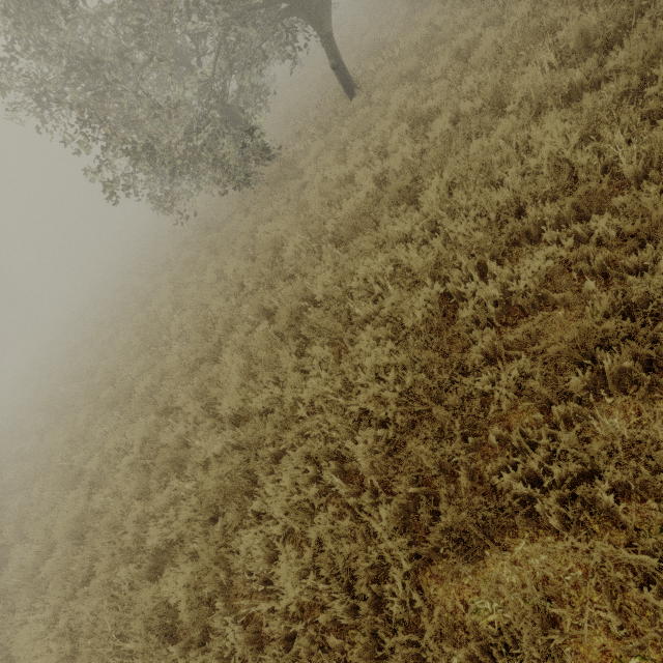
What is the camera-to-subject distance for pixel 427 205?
15.8 ft

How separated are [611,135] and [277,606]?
576 centimetres

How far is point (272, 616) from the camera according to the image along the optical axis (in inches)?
127

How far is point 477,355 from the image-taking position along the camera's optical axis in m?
3.18

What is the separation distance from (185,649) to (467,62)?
10.8 metres

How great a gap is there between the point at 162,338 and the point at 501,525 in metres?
9.93

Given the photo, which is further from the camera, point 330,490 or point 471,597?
point 330,490

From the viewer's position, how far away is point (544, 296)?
3.35 meters

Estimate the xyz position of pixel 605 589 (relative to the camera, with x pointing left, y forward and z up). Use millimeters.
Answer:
(-1689, 2043, -1593)

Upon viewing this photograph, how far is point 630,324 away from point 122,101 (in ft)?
38.1

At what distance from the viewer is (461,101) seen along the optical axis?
5.76 metres

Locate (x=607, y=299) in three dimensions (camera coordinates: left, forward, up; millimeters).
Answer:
(-2095, 2516, 240)

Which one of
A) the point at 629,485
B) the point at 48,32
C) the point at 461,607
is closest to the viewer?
the point at 629,485

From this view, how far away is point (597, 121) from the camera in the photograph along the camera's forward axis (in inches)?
156

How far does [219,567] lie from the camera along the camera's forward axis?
12.1 feet

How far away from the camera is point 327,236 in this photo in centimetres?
682

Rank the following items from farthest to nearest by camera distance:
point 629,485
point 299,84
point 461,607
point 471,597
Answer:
1. point 299,84
2. point 471,597
3. point 461,607
4. point 629,485

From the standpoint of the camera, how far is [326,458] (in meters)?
3.79

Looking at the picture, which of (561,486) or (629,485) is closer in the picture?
(629,485)

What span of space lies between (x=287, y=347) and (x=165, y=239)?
18861 mm

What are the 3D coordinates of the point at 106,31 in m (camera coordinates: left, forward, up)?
(6.41, 9.44, 8.54)
